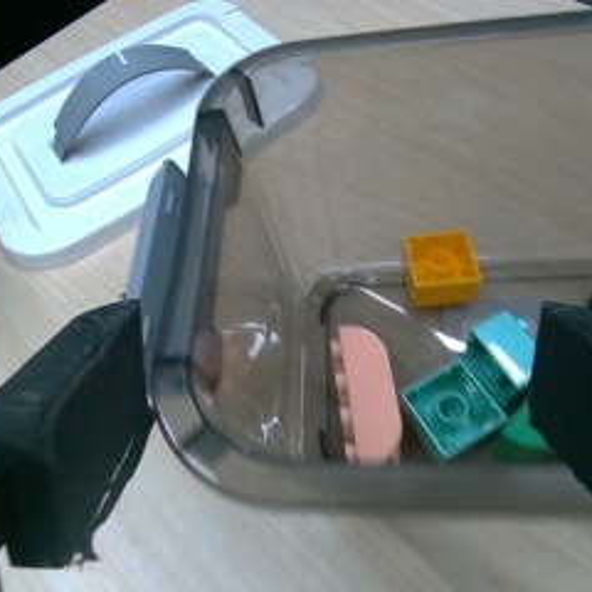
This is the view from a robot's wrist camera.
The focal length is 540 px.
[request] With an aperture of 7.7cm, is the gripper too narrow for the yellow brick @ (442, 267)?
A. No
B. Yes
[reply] A. No
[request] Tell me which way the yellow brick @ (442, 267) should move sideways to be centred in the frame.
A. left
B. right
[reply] A. left
